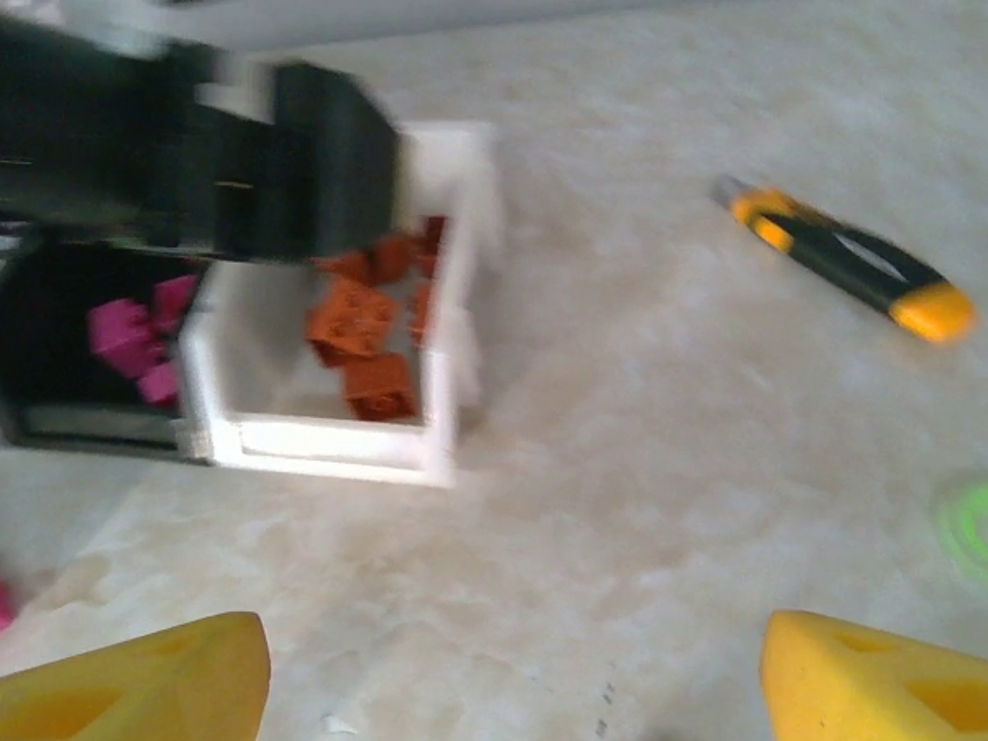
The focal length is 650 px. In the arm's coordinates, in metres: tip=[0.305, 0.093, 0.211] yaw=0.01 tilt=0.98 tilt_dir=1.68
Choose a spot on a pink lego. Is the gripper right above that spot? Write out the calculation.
Pink lego: pixel (120, 323)
Spot straight below the gripper: (581, 723)
Gap right in the image ≈ -0.240 m
Gap up in the image ≈ 0.196 m
Image right, in the arm's axes = (cos(yaw), sin(yaw)) = (cos(0.01), sin(0.01)) = (1.000, 0.010)
Image up, in the arm's axes = (-sin(yaw), cos(yaw)) = (-0.010, 1.000)
Move = gap right · image right + gap up · image up = -0.240 · (1.000, 0.010) + 0.196 · (-0.010, 1.000) = (-0.242, 0.194) m
New position = tip + move = (0.305, 0.093) + (-0.242, 0.194) = (0.063, 0.287) m
Length of the move = √((-0.242)² + 0.194²) = 0.310 m
Lined up (within 0.02 m)? 0.310 ≥ 0.02, so no
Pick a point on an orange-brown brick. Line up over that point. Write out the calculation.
Orange-brown brick: pixel (378, 386)
Spot straight below the gripper: (581, 723)
Gap right in the image ≈ -0.089 m
Gap up in the image ≈ 0.148 m
Image right, in the arm's axes = (cos(yaw), sin(yaw)) = (cos(0.01), sin(0.01)) = (1.000, 0.010)
Image up, in the arm's axes = (-sin(yaw), cos(yaw)) = (-0.010, 1.000)
Move = gap right · image right + gap up · image up = -0.089 · (1.000, 0.010) + 0.148 · (-0.010, 1.000) = (-0.090, 0.147) m
New position = tip + move = (0.305, 0.093) + (-0.090, 0.147) = (0.215, 0.240) m
Length of the move = √((-0.090)² + 0.147²) = 0.172 m
Lined up before moving (within 0.02 m)? 0.172 ≥ 0.02, so no
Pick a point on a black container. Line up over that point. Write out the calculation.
Black container: pixel (58, 397)
Spot straight below the gripper: (581, 723)
Gap right in the image ≈ -0.273 m
Gap up in the image ≈ 0.159 m
Image right, in the arm's axes = (cos(yaw), sin(yaw)) = (cos(0.01), sin(0.01)) = (1.000, 0.010)
Image up, in the arm's axes = (-sin(yaw), cos(yaw)) = (-0.010, 1.000)
Move = gap right · image right + gap up · image up = -0.273 · (1.000, 0.010) + 0.159 · (-0.010, 1.000) = (-0.275, 0.156) m
New position = tip + move = (0.305, 0.093) + (-0.275, 0.156) = (0.030, 0.249) m
Length of the move = √((-0.275)² + 0.156²) = 0.316 m
Lined up before moving (within 0.02 m)? 0.316 ≥ 0.02, so no
